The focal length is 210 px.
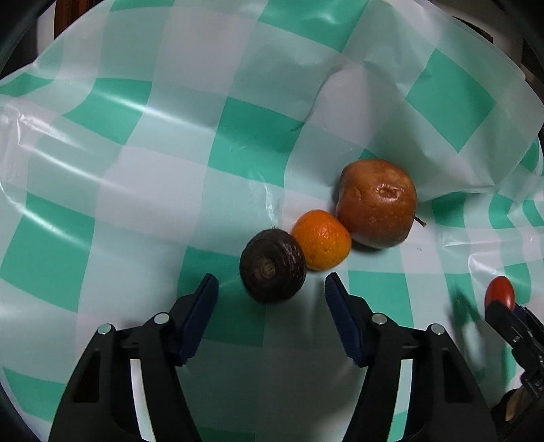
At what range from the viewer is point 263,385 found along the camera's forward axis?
0.307ft

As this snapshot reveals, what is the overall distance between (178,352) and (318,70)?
16.3 cm

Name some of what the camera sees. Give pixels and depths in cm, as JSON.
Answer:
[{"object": "green-and-white checked cloth", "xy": [135, 203], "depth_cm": 9.6}, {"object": "dark round fruit", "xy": [272, 265], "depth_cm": 11.3}, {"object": "large brown-red fruit", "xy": [377, 202], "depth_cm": 11.8}]

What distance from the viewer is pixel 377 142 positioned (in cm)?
13.9

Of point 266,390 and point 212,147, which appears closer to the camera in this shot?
point 266,390

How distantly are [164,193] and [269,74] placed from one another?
3.82 inches

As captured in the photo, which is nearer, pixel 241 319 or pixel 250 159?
pixel 241 319

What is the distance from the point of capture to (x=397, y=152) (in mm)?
133

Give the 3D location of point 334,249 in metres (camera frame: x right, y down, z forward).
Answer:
(0.037, 0.014, 0.121)

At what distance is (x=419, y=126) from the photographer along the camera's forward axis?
0.108 m

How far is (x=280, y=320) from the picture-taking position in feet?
0.392

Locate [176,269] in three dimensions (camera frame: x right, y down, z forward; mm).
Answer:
(-57, 26, 113)

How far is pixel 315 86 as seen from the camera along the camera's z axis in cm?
11.2

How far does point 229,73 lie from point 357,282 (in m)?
0.168

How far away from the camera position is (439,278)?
148 mm

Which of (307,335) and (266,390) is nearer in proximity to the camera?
(266,390)

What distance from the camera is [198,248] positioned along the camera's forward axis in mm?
118

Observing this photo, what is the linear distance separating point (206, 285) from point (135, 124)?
0.112 metres
